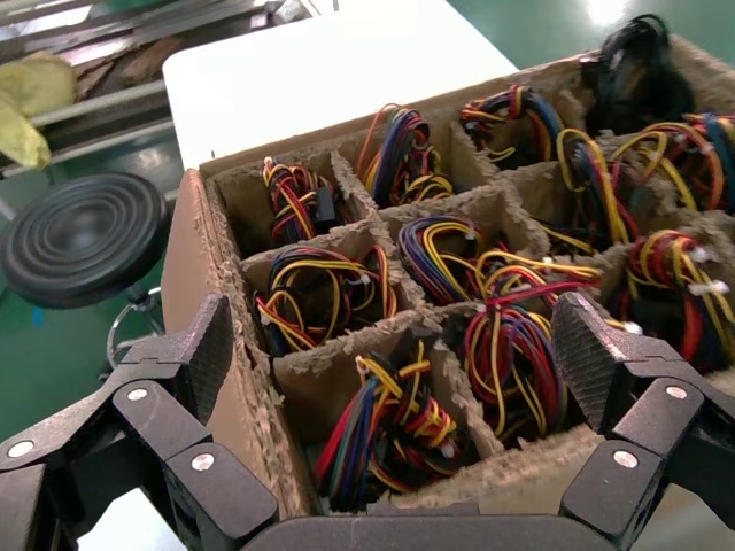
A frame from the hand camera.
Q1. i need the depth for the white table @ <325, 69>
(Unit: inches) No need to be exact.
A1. 37 in

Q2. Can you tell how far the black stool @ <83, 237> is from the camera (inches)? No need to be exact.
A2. 38 in

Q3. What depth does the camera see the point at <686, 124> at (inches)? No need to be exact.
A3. 13 in

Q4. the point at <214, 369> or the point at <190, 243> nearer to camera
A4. the point at <214, 369>

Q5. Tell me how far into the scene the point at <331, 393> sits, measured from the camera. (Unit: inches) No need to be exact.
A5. 11 in

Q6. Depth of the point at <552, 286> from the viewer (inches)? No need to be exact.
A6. 9 in

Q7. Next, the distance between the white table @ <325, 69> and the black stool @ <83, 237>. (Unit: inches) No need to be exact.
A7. 22 in

